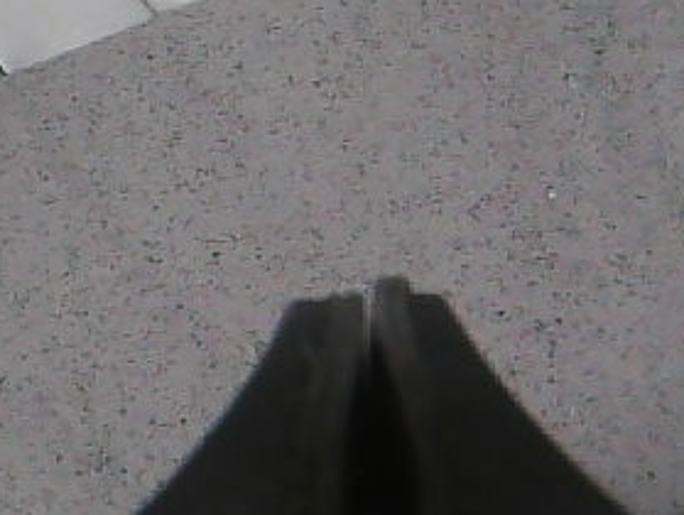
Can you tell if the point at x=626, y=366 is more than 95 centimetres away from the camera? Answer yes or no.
No.
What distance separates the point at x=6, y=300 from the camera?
Approximately 58.7 centimetres.
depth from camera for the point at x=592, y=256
Approximately 50.2 centimetres.
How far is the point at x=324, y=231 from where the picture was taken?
Approximately 54.9 centimetres.
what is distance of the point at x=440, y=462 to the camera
Approximately 8.7 centimetres.
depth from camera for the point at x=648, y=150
Approximately 51.5 centimetres.
